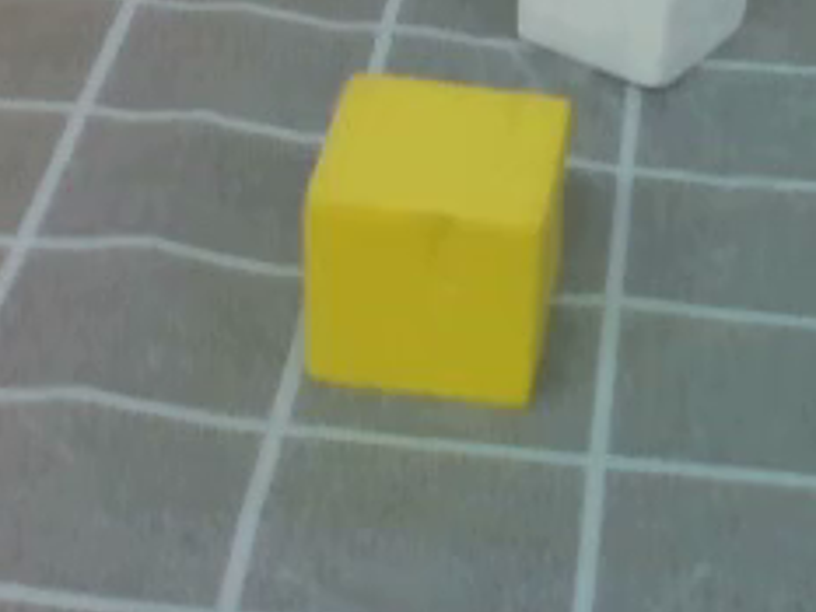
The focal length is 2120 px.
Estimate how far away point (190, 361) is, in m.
0.333
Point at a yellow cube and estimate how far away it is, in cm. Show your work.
Location: (436, 187)
Edges: (410, 393), (451, 84)
Apparent size = √((451 − 410)² + (393 − 84)²) = 312 px
Actual size ≈ 4.9 cm
Depth = focal length × actual size ÷ apparent size = 2120 × 4.9 ÷ 312 = 33.3 cm
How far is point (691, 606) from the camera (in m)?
0.305
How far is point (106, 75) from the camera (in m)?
0.391
